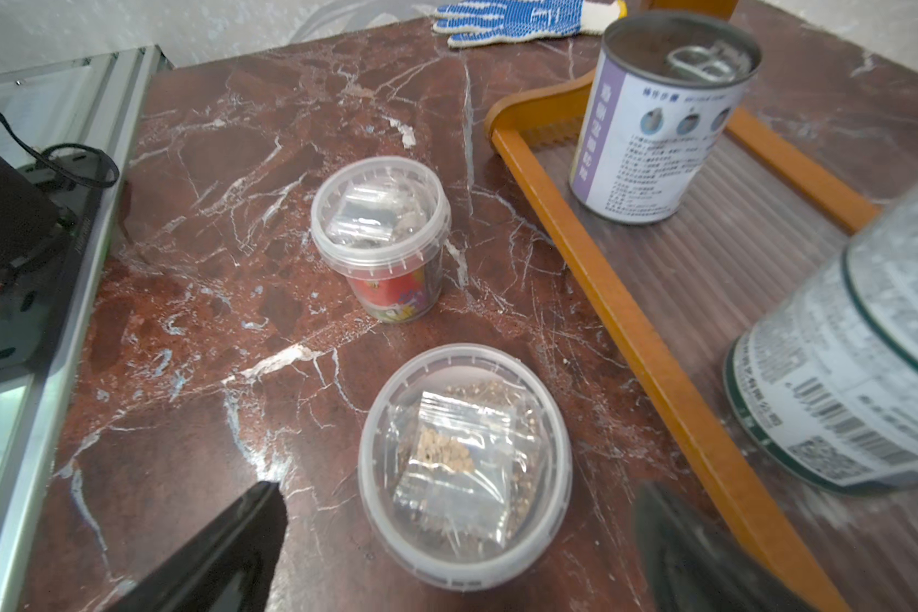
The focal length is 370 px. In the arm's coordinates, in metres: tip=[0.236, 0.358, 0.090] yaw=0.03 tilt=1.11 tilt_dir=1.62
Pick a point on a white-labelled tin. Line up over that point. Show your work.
White-labelled tin: pixel (882, 353)
Spot straight below the gripper: (462, 511)
Offset right in the picture ~ 0.125 m
Offset up in the picture ~ 0.035 m
Picture right, in the arm's axes = (cos(yaw), sin(yaw)) = (cos(0.03), sin(0.03)) = (1.000, 0.030)
Picture up, in the arm's axes = (-sin(yaw), cos(yaw)) = (-0.030, 1.000)
Move = offset right * picture right + offset up * picture up = 0.125 * (1.000, 0.030) + 0.035 * (-0.030, 1.000) = (0.124, 0.039) m
Target = tip + move = (0.236, 0.358) + (0.124, 0.039) = (0.360, 0.397) m
Distance to move = sqrt(0.124**2 + 0.039**2) = 0.130 m
Lined up already (within 0.02 m)? 0.130 >= 0.02, so no
